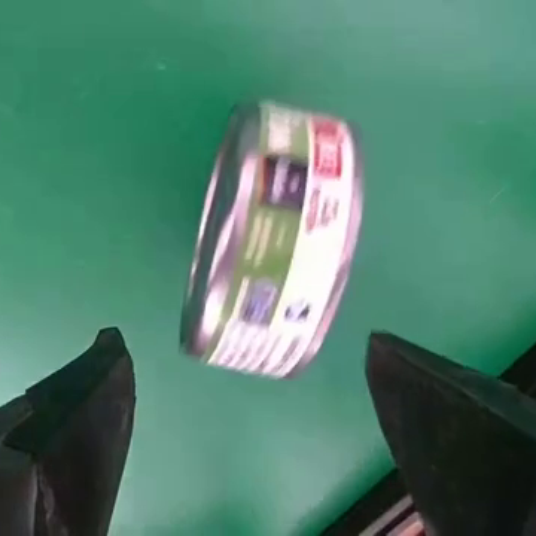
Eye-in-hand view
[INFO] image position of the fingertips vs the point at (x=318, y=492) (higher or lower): higher
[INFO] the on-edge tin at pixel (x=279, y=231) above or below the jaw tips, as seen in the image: above
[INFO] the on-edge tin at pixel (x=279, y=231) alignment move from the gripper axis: right: 0.007 m; up: 0.024 m
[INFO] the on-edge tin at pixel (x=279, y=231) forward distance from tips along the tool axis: 0.016 m
